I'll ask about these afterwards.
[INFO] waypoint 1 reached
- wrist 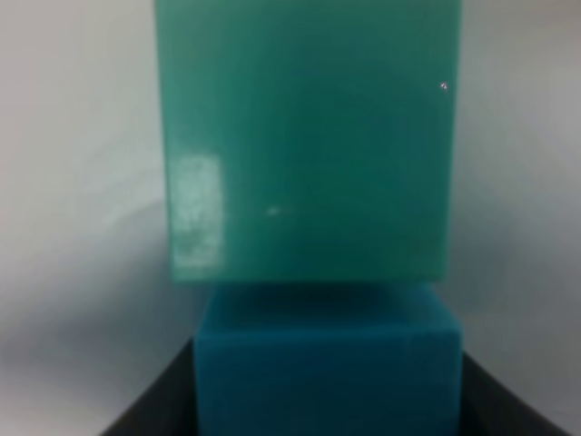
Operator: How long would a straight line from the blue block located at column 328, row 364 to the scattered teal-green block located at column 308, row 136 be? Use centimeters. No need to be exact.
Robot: 4 cm
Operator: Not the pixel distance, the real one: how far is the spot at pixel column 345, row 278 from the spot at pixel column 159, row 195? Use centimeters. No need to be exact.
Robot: 5 cm
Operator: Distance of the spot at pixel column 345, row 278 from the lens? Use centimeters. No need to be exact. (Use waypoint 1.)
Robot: 9 cm
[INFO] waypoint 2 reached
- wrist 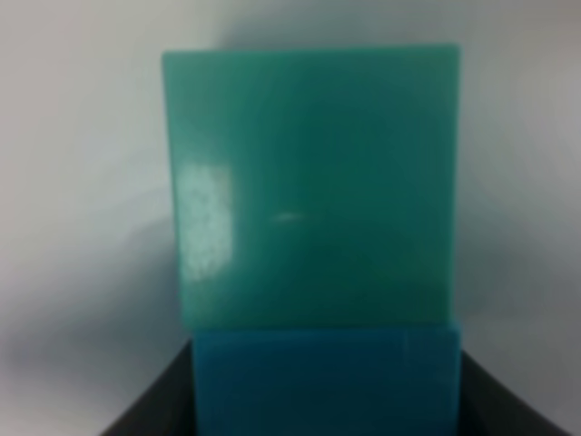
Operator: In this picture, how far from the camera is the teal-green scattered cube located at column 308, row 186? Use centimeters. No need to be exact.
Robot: 8 cm
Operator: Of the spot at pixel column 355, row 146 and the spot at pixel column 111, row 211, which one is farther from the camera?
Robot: the spot at pixel column 111, row 211
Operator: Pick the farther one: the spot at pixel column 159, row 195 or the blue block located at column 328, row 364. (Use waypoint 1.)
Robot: the spot at pixel column 159, row 195
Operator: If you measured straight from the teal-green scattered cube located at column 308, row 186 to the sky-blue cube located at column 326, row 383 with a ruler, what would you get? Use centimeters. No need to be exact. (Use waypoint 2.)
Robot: 3 cm
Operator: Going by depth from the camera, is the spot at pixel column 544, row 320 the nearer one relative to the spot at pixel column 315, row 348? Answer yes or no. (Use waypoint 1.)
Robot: no
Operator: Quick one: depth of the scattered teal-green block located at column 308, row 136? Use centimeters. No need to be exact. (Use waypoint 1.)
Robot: 8 cm
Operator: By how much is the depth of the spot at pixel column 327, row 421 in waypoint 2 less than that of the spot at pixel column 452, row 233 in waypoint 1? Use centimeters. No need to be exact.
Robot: 3 cm
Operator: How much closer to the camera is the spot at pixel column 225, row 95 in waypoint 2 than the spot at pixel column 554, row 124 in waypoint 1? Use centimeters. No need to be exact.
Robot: 4 cm
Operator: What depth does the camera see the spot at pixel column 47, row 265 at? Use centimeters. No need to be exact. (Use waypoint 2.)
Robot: 12 cm
